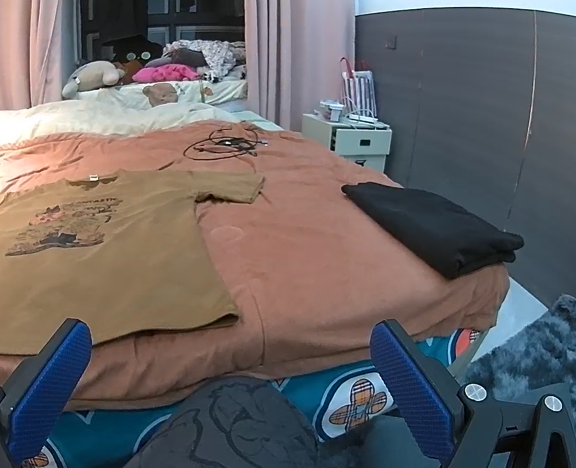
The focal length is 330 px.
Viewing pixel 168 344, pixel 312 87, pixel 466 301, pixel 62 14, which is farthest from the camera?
pixel 312 87

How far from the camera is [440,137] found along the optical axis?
1731mm

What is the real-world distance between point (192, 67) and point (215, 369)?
2124 mm

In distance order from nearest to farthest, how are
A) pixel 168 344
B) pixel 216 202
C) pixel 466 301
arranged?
pixel 168 344 < pixel 466 301 < pixel 216 202

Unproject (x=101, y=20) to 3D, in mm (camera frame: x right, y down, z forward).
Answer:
(-1207, -1484, 1734)

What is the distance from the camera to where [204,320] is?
340 millimetres

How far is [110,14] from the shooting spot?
1.731m

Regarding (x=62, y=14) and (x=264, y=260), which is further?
(x=62, y=14)

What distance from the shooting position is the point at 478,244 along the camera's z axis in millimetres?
483

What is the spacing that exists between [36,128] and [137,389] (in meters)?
1.324

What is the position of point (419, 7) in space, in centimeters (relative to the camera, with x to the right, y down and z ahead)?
(83.2, -129.4, 156.5)

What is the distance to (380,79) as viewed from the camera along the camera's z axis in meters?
2.080

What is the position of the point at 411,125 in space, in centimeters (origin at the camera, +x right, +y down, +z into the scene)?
(77.3, -64.8, 192.4)

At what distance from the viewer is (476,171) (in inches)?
60.76

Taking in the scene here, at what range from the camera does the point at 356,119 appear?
1956 mm

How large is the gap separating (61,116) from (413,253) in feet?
4.666

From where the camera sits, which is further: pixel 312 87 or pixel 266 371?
pixel 312 87

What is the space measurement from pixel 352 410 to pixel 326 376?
0.094 metres

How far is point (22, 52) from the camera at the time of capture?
4.367 ft

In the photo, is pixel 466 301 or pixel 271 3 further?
pixel 271 3

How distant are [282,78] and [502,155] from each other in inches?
52.24

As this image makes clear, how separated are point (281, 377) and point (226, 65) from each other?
206.6 centimetres

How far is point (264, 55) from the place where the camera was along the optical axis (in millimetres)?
1798
